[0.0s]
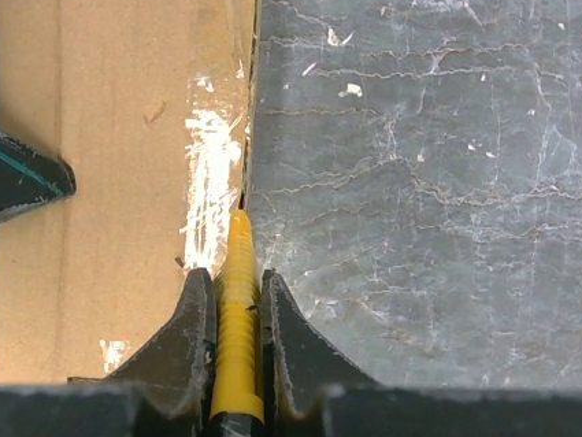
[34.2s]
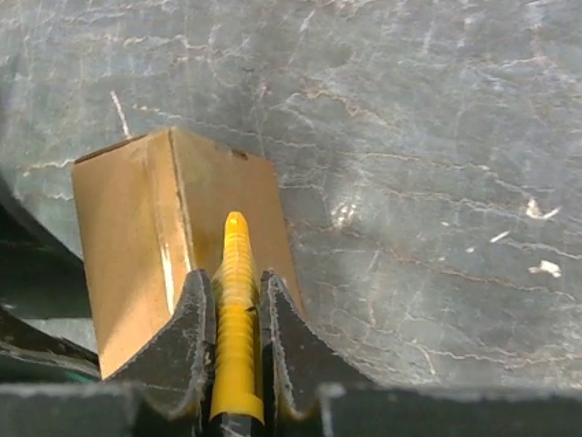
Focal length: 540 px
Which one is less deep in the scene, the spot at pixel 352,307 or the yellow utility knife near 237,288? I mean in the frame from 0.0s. yellow utility knife near 237,288
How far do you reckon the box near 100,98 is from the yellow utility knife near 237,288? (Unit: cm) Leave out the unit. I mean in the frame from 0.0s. 9.9
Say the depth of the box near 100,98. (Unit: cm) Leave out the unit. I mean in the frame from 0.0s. 18.6
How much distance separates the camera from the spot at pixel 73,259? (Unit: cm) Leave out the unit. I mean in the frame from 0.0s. 19.1
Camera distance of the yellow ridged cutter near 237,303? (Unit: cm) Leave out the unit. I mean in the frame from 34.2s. 12.4
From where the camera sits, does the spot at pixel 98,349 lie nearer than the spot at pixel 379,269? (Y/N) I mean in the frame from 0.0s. Y
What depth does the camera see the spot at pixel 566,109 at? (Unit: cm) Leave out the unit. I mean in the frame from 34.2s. 23.2
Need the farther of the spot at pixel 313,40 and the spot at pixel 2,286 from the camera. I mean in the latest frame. spot at pixel 313,40
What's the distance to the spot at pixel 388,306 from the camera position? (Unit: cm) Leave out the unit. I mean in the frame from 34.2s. 25.4
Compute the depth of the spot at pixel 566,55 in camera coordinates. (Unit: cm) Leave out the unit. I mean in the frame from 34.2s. 23.2
